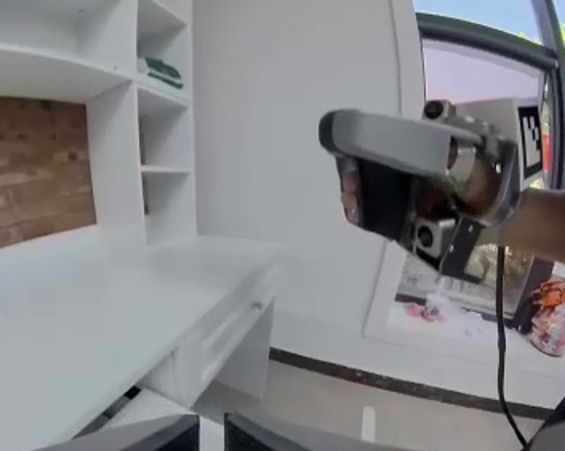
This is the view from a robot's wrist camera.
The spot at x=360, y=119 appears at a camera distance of 5.4 inches.
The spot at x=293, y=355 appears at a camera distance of 44.0 inches.
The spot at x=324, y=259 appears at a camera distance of 42.9 inches.
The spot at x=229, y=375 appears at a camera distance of 34.5 inches.
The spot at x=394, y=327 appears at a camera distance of 38.4 inches.
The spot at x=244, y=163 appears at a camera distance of 44.4 inches.
